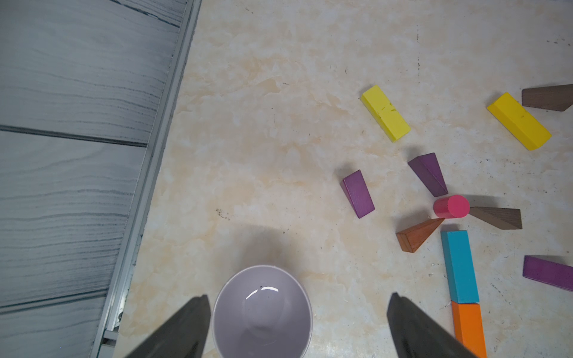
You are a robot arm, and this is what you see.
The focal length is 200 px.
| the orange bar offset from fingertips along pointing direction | 10 centimeters |
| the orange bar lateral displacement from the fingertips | Right: 23 centimeters |
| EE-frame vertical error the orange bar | Down: 18 centimeters |
